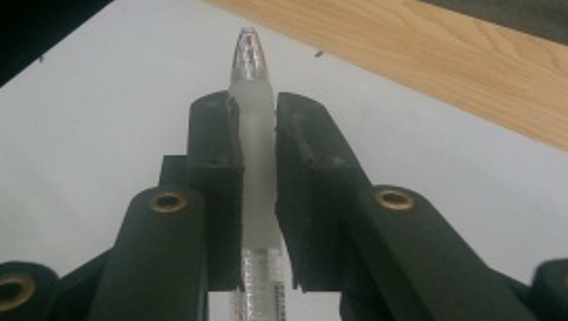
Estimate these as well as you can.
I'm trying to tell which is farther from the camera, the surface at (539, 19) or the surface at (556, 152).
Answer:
The surface at (539, 19)
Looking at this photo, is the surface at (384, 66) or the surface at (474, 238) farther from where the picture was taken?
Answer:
The surface at (384, 66)
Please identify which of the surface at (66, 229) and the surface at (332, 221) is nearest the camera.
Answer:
The surface at (332, 221)
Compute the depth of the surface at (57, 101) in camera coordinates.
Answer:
About 33.2 cm
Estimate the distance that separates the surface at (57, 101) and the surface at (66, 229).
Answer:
About 11.7 cm
